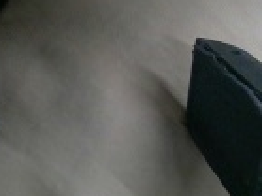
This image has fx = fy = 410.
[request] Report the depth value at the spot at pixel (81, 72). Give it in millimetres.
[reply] Estimated at 114 millimetres.
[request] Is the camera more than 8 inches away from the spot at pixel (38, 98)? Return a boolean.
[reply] false
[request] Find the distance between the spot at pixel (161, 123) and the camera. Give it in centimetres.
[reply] 10.8 centimetres, roughly.
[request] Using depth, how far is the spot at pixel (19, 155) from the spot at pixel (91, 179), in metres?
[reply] Close to 0.019 metres.
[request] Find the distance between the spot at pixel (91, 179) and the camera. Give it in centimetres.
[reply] 10.6 centimetres.
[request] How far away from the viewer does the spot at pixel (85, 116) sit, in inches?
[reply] 4.2 inches from the camera.
